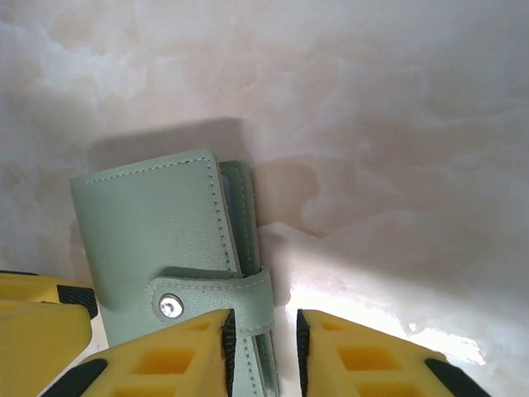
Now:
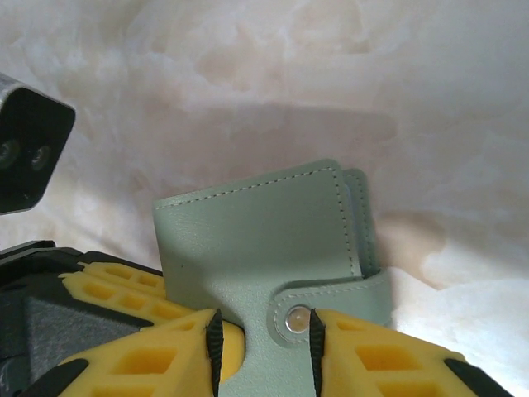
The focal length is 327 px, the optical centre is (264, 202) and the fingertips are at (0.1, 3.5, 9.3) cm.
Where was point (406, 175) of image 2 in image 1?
[272, 119]
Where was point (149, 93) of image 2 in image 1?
[7, 71]
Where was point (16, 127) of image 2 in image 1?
out of view
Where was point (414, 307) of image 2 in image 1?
[301, 261]
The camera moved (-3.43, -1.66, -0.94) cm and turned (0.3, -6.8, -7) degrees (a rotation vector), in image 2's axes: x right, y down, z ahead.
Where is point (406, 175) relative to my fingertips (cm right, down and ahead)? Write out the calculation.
Same point in image 1: (272, 119)
Lens distortion: small
Without the rotation = (272, 119) rotated by (-0.3, 6.8, 7) degrees = (321, 124)
Disparity in x = 321 − 406 = -85 px
Pixels from centre = 321 − 264 = 57 px
Depth = (focal length × move right − pixels from centre × move ahead) / disparity = (327 × (-3.43) − 57 × (-0.94)) / (-85) = (-1121.61 − (-53.58)) / (-85) = -1068.03 / (-85) = 12.6 cm
Right of the camera = (x − centre x) × depth / focal length = (406 − 264) × 12.6 / 327 = 5.5 cm
Down from the camera = (y − centre y) × depth / focal length = (175 − 202) × 12.6 / 327 = -1.0 cm
From the fingertips = (right, down, depth) − fingertips = (5.5, -1.0, 12.6) − (0.1, 3.5, 9.3) = (5.4, -4.5, 3.3) cm
Would closing now pinch that exact spot? no
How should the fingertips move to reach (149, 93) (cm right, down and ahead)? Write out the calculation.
Same point in image 1: (7, 71)
Lens distortion: small
Without the rotation = (7, 71) rotated by (-0.3, 6.8, 7) degrees = (81, 57)
Disparity in x = 81 − 149 = -68 px
Pixels from centre = 81 − 264 = -183 px
Depth = (focal length × move right − pixels from centre × move ahead) / disparity = (327 × (-3.43) − (-183) × (-0.94)) / (-68) = (-1121.61 − 172.02) / (-68) = -1293.63 / (-68) = 19.0 cm
Right of the camera = (x − centre x) × depth / focal length = (149 − 264) × 19.0 / 327 = -6.7 cm
Down from the camera = (y − centre y) × depth / focal length = (93 − 202) × 19.0 / 327 = -6.3 cm
From the fingertips = (right, down, depth) − fingertips = (-6.7, -6.3, 19.0) − (0.1, 3.5, 9.3) = (-6.8, -9.8, 9.7) cm
Would closing now pinch that exact spot? no
